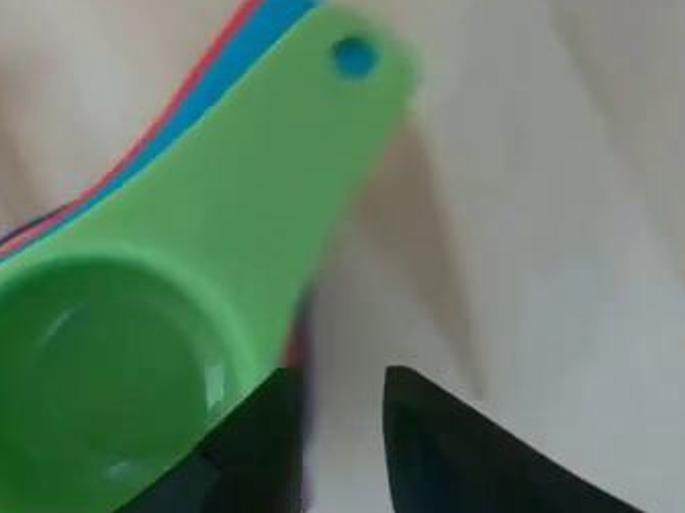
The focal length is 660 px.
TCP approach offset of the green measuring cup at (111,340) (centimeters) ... 3
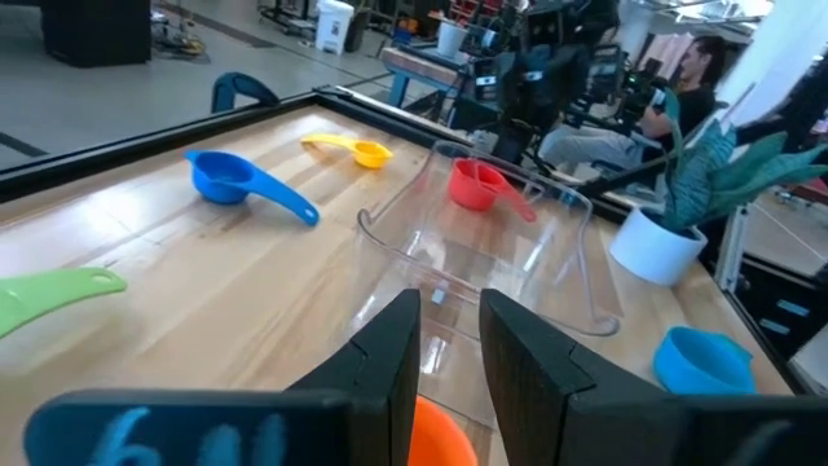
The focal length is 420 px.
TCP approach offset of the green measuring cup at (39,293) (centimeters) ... 11
